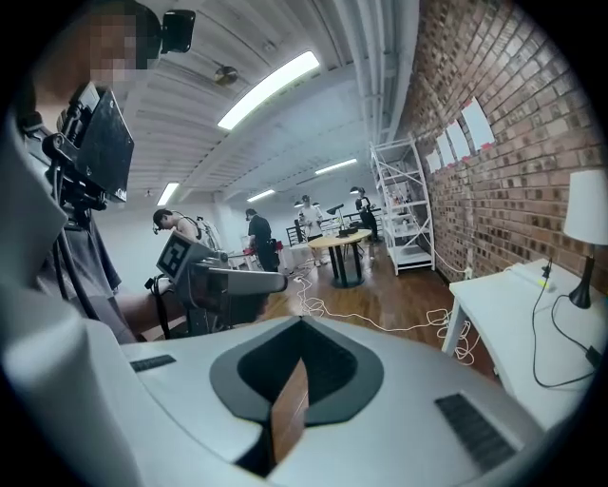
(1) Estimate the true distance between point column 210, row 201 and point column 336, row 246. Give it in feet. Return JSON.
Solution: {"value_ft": 14.9}
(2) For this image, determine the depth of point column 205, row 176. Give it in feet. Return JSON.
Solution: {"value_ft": 9.1}
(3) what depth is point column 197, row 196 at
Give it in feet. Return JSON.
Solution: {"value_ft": 12.6}
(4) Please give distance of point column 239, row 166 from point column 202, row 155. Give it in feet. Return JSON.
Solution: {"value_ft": 3.7}
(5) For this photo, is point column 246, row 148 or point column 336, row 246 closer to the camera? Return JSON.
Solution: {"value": "point column 336, row 246"}
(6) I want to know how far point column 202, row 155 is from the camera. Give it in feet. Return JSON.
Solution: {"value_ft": 7.7}
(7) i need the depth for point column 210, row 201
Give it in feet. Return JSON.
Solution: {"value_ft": 14.1}
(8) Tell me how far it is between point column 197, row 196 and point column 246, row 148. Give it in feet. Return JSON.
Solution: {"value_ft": 8.3}
